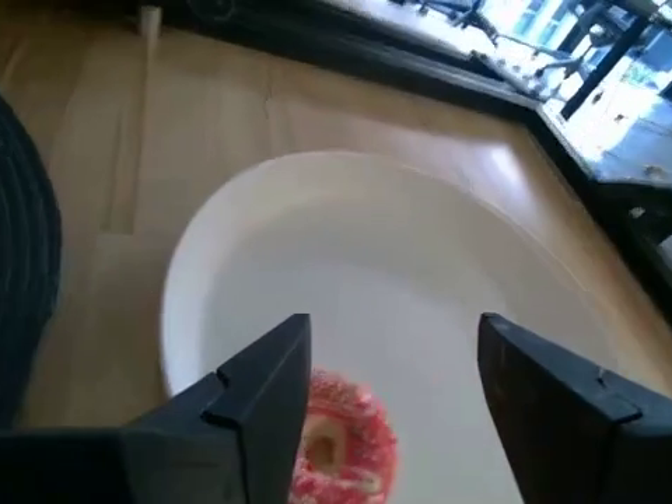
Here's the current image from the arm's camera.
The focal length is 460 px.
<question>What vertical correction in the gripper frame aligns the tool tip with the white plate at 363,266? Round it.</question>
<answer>1 in down</answer>
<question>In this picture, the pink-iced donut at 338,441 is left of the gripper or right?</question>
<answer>Left</answer>
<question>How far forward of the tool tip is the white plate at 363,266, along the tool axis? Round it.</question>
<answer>4 in</answer>
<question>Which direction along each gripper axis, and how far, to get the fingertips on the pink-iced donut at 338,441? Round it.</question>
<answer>1 in left / 2 in down / 1 in forward</answer>
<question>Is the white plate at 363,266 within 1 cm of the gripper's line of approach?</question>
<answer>No</answer>
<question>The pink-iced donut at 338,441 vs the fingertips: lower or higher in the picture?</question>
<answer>Lower</answer>
